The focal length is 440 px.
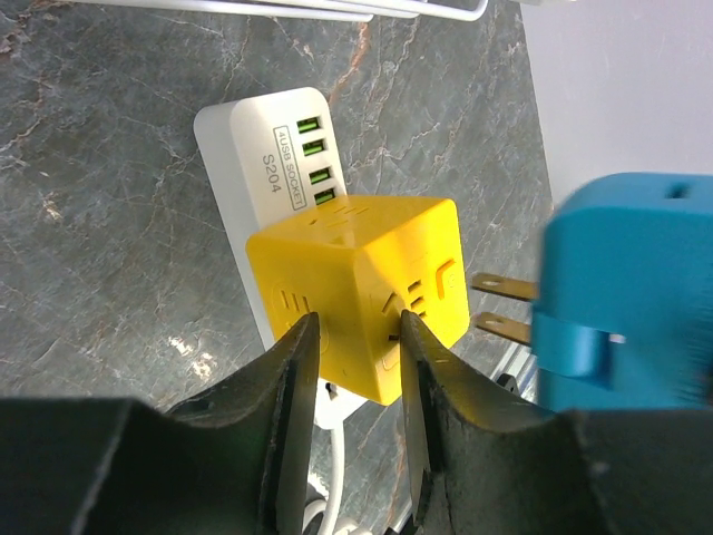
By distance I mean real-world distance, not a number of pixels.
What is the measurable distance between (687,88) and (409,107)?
0.254 meters

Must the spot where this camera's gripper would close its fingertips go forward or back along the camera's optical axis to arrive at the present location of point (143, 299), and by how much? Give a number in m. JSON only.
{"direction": "forward", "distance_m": 0.026}

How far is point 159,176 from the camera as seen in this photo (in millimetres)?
173

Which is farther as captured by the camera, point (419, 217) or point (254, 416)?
point (419, 217)

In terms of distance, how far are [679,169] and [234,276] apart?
1.352 ft

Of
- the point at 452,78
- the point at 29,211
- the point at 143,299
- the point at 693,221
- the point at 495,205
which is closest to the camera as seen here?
the point at 693,221

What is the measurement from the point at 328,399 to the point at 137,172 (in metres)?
0.132

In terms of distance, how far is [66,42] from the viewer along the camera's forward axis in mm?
145

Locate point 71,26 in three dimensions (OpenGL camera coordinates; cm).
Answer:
(-9.8, 8.2, -14.6)

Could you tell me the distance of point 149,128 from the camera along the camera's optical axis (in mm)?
167

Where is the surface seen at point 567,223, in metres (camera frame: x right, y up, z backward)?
(0.036, 0.008, -0.077)

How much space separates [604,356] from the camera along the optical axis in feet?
0.277

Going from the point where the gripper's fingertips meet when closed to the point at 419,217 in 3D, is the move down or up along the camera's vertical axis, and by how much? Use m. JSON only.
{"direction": "up", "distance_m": 0.036}

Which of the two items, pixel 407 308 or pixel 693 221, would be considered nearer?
pixel 693 221

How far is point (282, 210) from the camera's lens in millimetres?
178

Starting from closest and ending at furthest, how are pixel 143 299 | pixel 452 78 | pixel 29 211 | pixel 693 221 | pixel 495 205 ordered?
pixel 693 221
pixel 29 211
pixel 143 299
pixel 452 78
pixel 495 205

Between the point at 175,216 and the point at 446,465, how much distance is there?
0.501ft

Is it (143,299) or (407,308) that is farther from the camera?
(143,299)

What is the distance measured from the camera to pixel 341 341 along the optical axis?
0.491 ft

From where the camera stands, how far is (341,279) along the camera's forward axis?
0.137 metres

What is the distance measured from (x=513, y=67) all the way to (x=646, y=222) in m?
0.326

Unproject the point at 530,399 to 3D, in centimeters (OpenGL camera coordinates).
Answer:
(17.3, -13.4, -44.8)

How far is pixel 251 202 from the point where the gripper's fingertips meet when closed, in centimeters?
6.4

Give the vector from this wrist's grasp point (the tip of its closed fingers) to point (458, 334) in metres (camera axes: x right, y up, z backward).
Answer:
(0.040, -0.008, -0.028)

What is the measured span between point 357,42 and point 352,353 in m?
0.171

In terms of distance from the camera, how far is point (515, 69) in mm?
349

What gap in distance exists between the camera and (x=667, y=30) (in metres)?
0.334
